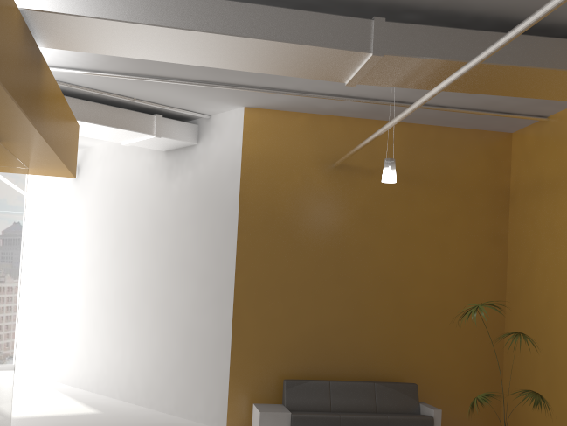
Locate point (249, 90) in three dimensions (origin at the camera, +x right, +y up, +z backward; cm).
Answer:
(-43, 154, -991)

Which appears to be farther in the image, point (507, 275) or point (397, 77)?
point (507, 275)

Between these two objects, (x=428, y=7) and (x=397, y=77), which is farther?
(x=397, y=77)

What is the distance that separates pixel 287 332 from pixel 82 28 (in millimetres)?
5493

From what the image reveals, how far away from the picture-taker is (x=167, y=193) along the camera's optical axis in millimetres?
12447

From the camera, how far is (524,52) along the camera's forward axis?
6.98 meters

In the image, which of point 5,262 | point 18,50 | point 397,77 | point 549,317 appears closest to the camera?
point 18,50

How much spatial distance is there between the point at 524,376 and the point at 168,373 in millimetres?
5302

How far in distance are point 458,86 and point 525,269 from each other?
4099 millimetres

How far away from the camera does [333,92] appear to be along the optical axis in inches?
392

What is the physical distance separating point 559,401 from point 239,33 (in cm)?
620

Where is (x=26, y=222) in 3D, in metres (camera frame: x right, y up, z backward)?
(-5.55, -0.22, -17.06)

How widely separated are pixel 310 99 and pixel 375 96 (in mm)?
887

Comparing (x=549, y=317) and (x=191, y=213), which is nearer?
(x=549, y=317)

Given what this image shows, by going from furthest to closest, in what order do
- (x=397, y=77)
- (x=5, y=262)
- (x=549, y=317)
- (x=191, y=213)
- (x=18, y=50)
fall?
1. (x=191, y=213)
2. (x=549, y=317)
3. (x=5, y=262)
4. (x=397, y=77)
5. (x=18, y=50)

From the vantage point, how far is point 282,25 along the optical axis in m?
6.66

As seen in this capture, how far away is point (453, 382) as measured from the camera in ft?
36.4

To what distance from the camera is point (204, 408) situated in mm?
10992

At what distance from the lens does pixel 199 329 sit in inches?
445

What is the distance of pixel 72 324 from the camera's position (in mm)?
14752

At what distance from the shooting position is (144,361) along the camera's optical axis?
12.5 m

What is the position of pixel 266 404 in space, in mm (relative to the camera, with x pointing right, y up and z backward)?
(-236, -2571, -10298)

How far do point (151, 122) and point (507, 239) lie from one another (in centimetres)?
551
